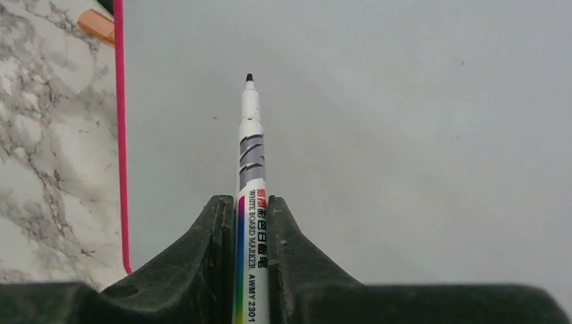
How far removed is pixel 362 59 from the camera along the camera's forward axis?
25.2 centimetres

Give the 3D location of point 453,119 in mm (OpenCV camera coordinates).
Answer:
(97, -25, 260)

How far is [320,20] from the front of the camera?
0.246 meters

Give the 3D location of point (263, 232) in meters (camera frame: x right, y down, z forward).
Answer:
(-0.007, 0.021, 0.130)

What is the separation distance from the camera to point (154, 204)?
0.332m

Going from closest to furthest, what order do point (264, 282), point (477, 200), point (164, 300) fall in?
point (164, 300) → point (264, 282) → point (477, 200)

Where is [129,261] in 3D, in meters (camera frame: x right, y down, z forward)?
(-0.133, 0.084, 0.369)

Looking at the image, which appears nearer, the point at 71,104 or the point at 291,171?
the point at 291,171

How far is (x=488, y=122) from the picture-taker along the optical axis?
256 mm

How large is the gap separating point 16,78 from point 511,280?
0.523m

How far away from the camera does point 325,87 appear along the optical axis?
0.265 metres

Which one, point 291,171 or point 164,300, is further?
point 291,171

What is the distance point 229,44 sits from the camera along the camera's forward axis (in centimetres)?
26.1

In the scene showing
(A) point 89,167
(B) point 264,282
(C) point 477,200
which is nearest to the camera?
(B) point 264,282

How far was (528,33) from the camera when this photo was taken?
22.9cm

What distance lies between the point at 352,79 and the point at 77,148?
32.5cm

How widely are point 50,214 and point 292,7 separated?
1.085 ft

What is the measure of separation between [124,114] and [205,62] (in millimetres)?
74

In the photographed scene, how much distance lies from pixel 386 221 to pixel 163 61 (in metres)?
0.181

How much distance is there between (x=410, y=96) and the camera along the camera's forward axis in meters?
0.258

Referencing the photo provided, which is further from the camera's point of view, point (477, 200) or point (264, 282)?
point (477, 200)

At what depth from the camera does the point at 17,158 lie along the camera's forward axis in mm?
449
